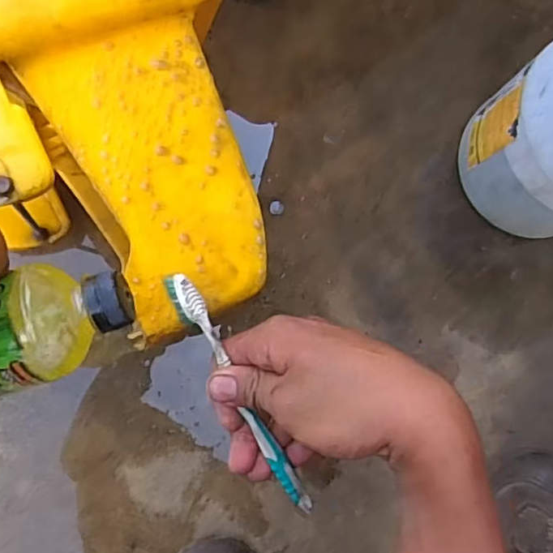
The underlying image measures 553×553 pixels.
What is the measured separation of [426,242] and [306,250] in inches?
4.62

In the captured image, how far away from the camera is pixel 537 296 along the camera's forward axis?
1.761 ft

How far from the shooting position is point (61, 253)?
21.06 inches

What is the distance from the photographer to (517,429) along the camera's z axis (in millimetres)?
534

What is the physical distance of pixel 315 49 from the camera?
0.547 m

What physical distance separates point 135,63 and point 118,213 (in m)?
0.094

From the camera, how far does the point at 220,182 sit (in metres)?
0.357

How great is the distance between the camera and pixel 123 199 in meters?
0.339

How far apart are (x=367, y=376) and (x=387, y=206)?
0.289 m

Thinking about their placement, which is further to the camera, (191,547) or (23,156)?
(191,547)

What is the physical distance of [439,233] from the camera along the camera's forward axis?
545 millimetres

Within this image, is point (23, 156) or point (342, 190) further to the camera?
point (342, 190)

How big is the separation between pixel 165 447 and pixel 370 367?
11.45 inches

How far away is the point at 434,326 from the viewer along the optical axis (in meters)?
0.536

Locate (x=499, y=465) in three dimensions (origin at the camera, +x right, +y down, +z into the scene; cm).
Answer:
(20.3, 17.1, 51.5)

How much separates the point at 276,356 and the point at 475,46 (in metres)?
0.418

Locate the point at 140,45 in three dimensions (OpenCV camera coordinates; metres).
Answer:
(-0.084, -0.143, 0.347)

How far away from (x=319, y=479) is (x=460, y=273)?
0.765 feet

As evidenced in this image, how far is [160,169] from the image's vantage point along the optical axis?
1.140 feet

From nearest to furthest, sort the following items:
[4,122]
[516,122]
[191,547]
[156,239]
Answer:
1. [4,122]
2. [156,239]
3. [516,122]
4. [191,547]

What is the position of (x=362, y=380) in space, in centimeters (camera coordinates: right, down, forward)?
(4.4, 5.2, 28.6)

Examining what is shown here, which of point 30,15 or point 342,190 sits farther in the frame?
point 342,190

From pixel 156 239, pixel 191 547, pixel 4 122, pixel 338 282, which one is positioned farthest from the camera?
pixel 338 282
